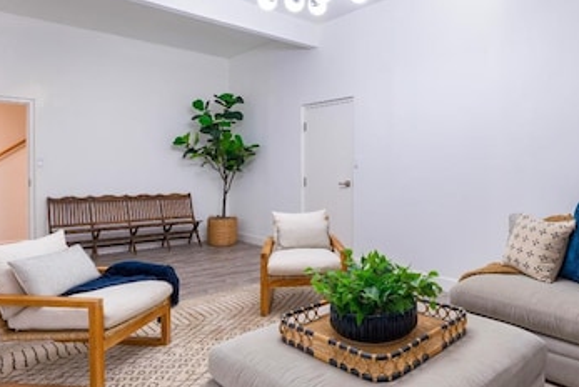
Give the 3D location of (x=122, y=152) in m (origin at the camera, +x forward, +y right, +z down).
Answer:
(6.35, -2.19, -0.59)

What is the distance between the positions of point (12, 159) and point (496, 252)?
6917mm

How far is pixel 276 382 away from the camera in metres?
1.59

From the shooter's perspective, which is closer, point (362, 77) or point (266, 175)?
point (362, 77)

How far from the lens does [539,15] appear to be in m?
3.00

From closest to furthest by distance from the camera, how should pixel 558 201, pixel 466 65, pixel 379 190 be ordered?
pixel 558 201 < pixel 466 65 < pixel 379 190

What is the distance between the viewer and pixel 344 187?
196 inches

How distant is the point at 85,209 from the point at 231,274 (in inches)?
95.2

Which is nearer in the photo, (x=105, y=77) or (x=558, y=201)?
(x=558, y=201)

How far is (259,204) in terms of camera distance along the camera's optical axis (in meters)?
6.41

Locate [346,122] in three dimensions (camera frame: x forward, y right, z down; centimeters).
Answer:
(490, 69, -83)

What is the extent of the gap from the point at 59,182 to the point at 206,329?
3715 millimetres

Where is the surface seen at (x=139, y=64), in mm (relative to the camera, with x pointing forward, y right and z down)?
(6349, -2008, -1826)

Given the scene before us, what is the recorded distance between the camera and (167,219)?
638cm

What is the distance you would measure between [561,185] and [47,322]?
11.1 feet

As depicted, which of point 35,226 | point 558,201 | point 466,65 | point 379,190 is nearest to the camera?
point 558,201

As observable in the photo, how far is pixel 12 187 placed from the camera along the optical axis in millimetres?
7146

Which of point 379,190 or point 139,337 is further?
point 379,190

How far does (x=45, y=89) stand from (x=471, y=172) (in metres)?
5.15

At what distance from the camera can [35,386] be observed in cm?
253

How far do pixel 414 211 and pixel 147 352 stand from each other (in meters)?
2.56

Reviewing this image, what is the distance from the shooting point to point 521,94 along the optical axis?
10.3 feet

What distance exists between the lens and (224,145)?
6287 mm
